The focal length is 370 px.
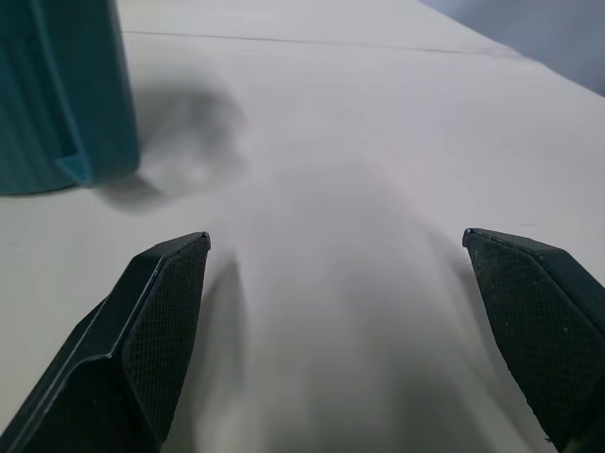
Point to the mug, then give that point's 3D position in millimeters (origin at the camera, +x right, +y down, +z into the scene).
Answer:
(61, 95), at (-62, -34, 97)

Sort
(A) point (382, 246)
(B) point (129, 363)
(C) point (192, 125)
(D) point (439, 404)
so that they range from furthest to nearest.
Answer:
(C) point (192, 125)
(A) point (382, 246)
(D) point (439, 404)
(B) point (129, 363)

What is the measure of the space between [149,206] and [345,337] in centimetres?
8.5

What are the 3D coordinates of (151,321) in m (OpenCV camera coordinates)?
(-0.026, 0.017, 0.065)

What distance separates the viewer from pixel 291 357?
0.10 meters

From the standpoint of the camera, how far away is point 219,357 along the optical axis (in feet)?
0.31

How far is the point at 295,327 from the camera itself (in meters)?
0.10

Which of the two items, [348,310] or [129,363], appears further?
[348,310]

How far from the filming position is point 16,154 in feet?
0.39

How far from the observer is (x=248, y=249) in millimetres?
125

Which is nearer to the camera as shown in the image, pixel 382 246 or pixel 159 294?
pixel 159 294

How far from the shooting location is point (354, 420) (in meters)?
0.09

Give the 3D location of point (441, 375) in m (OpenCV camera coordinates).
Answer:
(0.038, 0.039, 0.096)

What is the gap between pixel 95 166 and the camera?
11.0 centimetres

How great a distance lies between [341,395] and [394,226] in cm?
6.9

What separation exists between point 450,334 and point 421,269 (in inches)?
0.96

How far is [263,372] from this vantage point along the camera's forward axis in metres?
0.09

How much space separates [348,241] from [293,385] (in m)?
0.06
